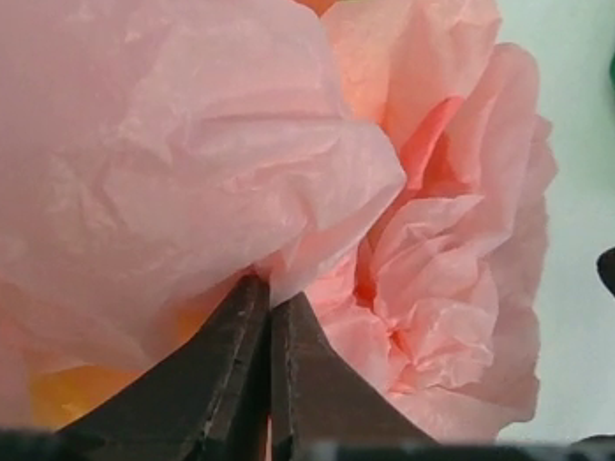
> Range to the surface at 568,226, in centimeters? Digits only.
53.2
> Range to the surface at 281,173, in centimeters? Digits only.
13.3
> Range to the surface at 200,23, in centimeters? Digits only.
12.8
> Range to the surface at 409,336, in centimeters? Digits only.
17.2
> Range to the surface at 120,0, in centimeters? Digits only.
12.4
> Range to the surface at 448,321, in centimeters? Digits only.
17.6
